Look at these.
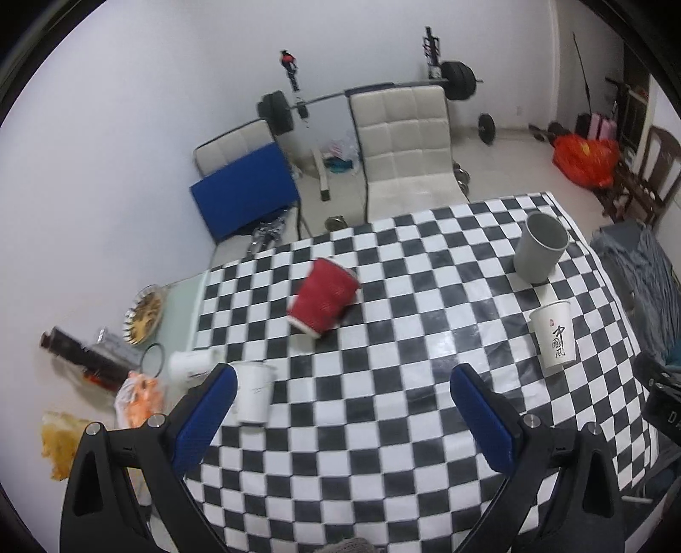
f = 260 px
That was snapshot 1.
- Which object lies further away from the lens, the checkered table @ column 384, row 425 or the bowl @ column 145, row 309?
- The bowl.
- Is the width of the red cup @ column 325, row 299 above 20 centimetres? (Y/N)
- N.
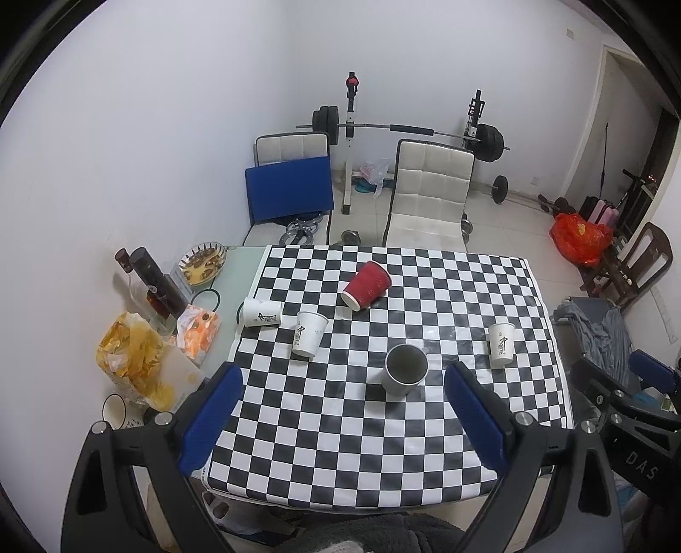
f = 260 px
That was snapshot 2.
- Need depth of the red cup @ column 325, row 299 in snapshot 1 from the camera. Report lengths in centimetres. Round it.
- Around 42 centimetres.
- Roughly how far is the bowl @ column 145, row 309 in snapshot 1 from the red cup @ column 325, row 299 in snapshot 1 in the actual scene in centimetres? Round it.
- Around 56 centimetres.
